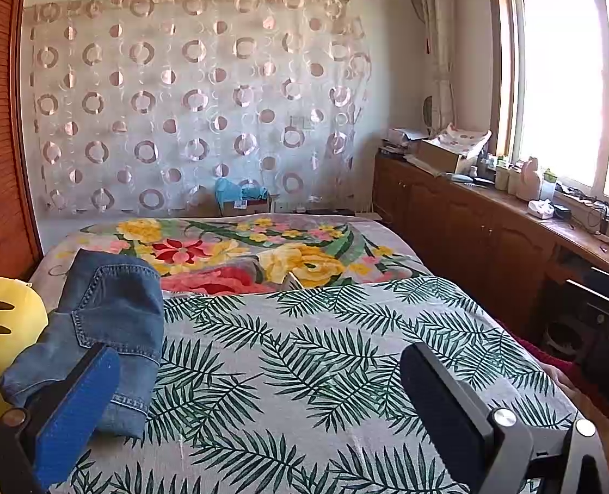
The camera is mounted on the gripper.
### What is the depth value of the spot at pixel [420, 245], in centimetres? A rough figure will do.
Looks like 190 centimetres.

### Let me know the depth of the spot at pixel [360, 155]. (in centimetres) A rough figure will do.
It's about 224 centimetres away.

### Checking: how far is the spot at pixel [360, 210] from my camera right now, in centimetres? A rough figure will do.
I'd estimate 239 centimetres.

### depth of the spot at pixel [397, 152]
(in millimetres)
I'd estimate 2093 millimetres.

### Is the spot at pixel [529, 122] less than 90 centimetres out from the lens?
no

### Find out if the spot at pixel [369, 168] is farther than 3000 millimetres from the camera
no

